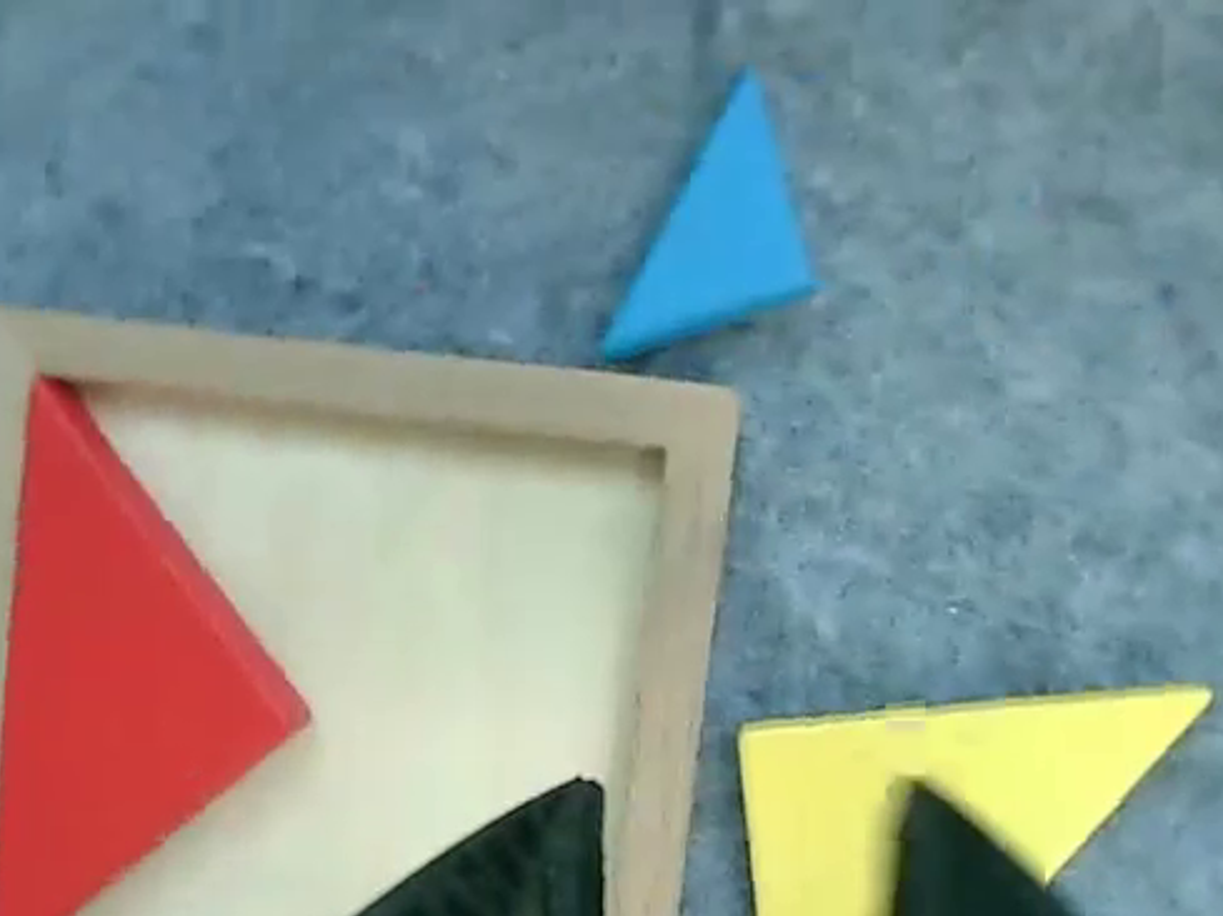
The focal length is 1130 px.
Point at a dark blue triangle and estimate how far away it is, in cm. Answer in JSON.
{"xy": [726, 261], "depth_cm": 16.6}
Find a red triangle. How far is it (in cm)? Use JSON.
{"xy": [148, 699], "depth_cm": 17.7}
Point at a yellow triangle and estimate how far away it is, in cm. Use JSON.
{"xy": [1041, 769], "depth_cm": 16.4}
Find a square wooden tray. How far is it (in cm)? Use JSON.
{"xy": [471, 549], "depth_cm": 17.9}
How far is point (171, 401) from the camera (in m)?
0.180
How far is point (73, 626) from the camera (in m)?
0.179
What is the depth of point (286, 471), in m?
0.182
